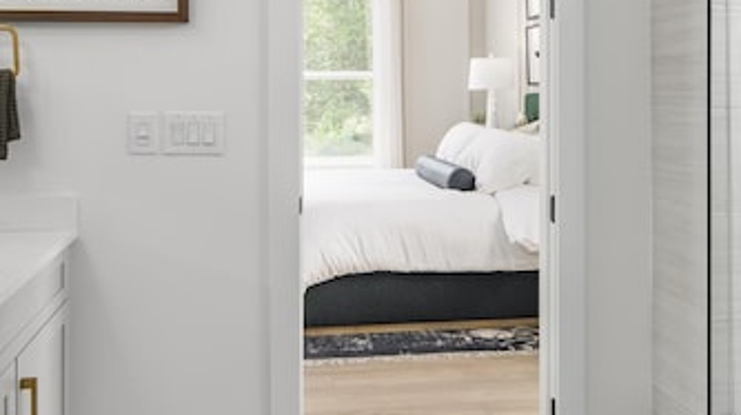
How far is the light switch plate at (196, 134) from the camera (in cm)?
241.8
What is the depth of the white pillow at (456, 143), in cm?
523.8
